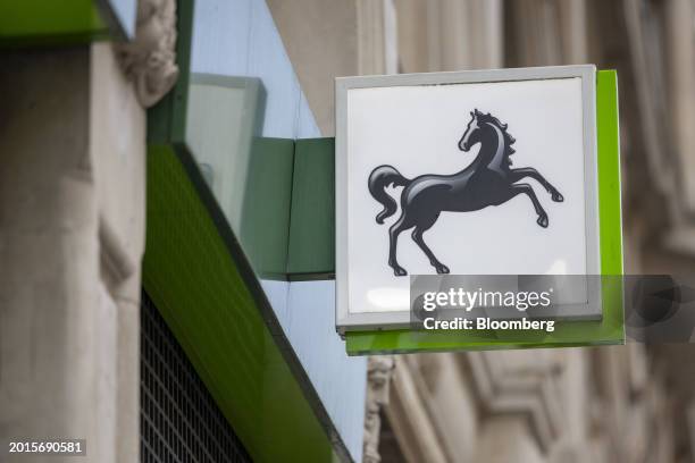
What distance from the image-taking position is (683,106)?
44.5 metres

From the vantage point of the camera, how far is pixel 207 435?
8.81 meters

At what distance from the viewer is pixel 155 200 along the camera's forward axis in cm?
682

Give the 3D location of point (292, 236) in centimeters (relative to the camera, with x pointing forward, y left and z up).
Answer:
(792, 25, -2)

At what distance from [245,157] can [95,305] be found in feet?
6.56

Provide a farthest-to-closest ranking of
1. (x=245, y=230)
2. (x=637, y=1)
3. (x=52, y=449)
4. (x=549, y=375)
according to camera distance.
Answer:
1. (x=637, y=1)
2. (x=549, y=375)
3. (x=245, y=230)
4. (x=52, y=449)

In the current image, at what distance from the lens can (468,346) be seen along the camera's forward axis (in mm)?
7176

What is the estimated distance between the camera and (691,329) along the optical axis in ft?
26.8

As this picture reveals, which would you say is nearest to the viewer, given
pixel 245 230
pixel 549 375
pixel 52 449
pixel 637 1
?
pixel 52 449

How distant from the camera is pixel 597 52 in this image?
34438 mm

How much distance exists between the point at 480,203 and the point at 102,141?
2133mm

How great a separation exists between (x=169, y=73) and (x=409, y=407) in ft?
29.2

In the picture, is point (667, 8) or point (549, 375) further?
point (667, 8)

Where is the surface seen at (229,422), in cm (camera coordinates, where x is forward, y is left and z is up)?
(940, 63, -103)

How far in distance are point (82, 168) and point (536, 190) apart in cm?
244

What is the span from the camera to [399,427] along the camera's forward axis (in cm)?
1482

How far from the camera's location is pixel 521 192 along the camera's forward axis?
7383mm

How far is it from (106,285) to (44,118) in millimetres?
584

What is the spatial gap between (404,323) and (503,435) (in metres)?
13.2

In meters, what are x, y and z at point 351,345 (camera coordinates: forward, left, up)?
(7.32, -0.02, -0.48)

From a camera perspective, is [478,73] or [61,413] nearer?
[61,413]

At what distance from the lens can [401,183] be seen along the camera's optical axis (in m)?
7.43

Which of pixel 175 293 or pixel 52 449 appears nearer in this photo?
pixel 52 449
